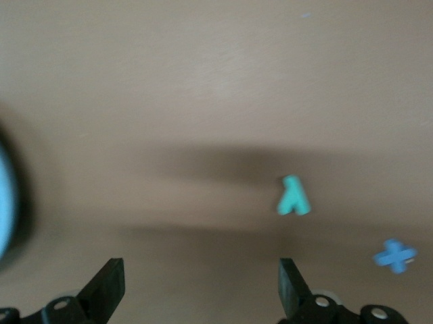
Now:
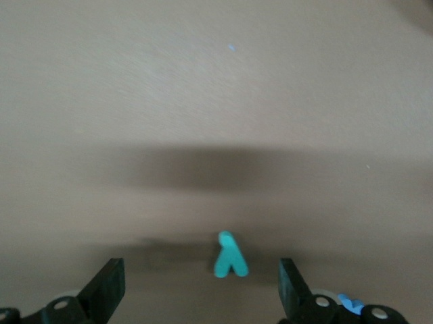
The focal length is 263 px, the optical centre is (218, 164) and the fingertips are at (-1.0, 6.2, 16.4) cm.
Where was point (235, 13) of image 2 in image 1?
out of view
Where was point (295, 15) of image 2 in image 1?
out of view
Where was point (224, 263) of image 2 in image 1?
[286, 203]
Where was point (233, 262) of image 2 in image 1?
[295, 203]
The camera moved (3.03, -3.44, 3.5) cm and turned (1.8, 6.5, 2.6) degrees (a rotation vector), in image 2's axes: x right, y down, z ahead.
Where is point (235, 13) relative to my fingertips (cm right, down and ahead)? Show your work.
In image 1: out of view, so can't triangulate
Estimated depth ≈ 16.8 cm
Right of the camera ≈ 1.1 cm
Down from the camera ≈ -9.8 cm
Offset = (right, down, depth) - fingertips = (1.1, -9.8, 16.8) - (-1.0, 6.2, 16.4) = (2.1, -16.0, 0.4) cm
Between the fingers? no
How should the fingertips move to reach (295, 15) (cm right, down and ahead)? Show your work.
In image 1: out of view, so can't triangulate
Estimated depth ≈ 17.0 cm
Right of the camera ≈ 5.1 cm
Down from the camera ≈ -9.8 cm
Offset = (right, down, depth) - fingertips = (5.1, -9.8, 17.0) - (-1.0, 6.2, 16.4) = (6.1, -16.0, 0.6) cm
Between the fingers? no
